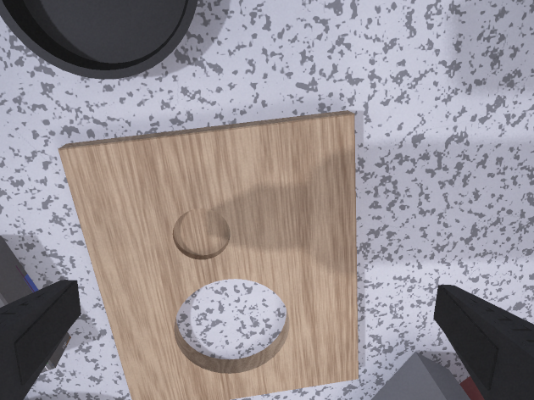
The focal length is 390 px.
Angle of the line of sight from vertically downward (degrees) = 22
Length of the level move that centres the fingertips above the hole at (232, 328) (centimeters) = 5.4
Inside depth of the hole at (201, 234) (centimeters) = 0.4
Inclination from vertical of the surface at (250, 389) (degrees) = 90
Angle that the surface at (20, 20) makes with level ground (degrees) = 80
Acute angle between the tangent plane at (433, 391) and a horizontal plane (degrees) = 90
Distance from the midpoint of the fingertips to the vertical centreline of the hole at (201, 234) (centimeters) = 1.9
